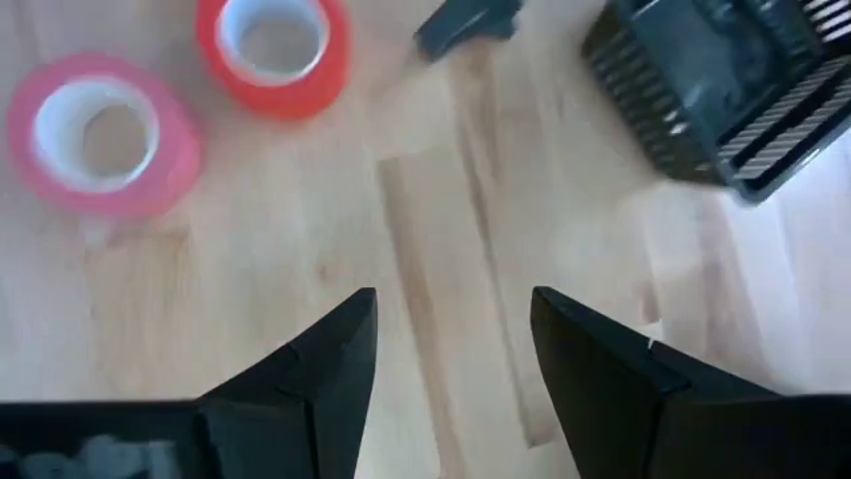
Coming at the red tape roll at (287, 95) from the same side as the pink tape roll at (87, 84): is that the right or left in the camera image?
Left

To slide the red tape roll at (287, 95) toward the centre of the photo, which side of it should you push on, right or left?
Left

If you ran np.flipud on the photo, which side would the pink tape roll at (87, 84) appear on, left or right?
Left

